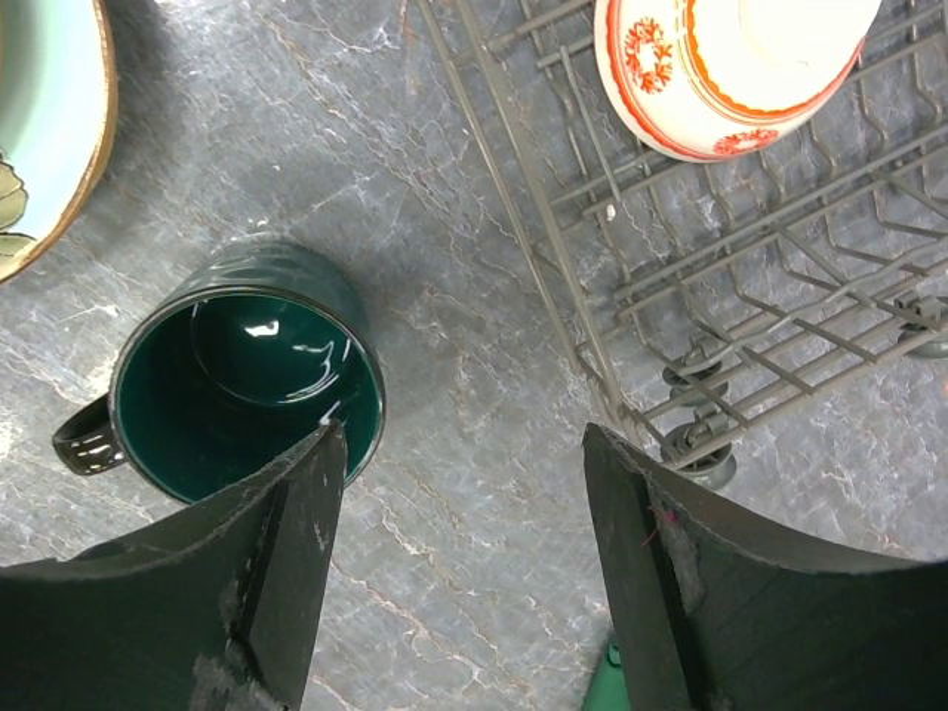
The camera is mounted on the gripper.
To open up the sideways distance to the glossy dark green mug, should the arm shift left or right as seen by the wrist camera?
right

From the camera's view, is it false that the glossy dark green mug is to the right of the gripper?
yes

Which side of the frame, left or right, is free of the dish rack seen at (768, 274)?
left

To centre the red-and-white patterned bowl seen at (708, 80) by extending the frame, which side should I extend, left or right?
right

